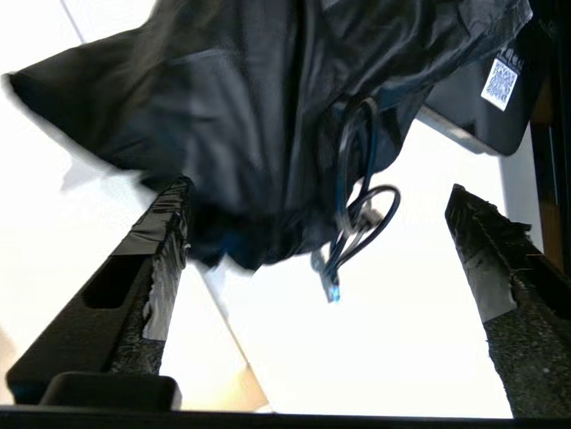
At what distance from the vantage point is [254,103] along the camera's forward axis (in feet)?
0.47

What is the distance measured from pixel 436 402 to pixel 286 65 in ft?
1.10

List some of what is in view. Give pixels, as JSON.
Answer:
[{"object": "thin looped cord", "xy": [363, 221]}]

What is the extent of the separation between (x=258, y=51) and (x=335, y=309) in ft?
0.64

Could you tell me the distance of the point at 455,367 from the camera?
0.35 meters

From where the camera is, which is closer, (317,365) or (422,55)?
(422,55)

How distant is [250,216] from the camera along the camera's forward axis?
6.07 inches

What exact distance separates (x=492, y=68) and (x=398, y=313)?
0.19 metres

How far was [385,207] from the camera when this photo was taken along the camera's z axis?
266 millimetres

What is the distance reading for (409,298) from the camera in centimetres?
30.3

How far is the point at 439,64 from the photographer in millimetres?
174

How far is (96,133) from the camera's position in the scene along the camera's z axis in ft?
0.45

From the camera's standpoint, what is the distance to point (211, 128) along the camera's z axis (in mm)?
137

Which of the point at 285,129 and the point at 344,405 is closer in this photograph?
the point at 285,129

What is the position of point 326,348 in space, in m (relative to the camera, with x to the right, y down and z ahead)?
(0.031, 0.100, 0.286)

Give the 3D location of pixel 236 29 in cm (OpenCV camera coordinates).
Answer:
(-1.7, -6.6, 13.7)

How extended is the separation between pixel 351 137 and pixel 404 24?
55 mm

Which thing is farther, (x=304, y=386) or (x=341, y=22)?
(x=304, y=386)
